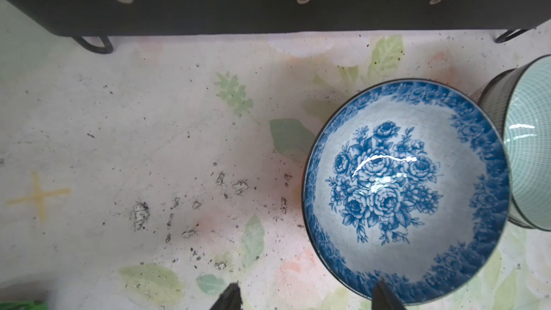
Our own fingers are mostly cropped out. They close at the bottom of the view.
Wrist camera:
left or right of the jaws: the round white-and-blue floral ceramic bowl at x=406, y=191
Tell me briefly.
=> Right, no doubt.
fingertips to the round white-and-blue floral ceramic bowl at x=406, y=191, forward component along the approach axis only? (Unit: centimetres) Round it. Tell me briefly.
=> I'd say 9cm.
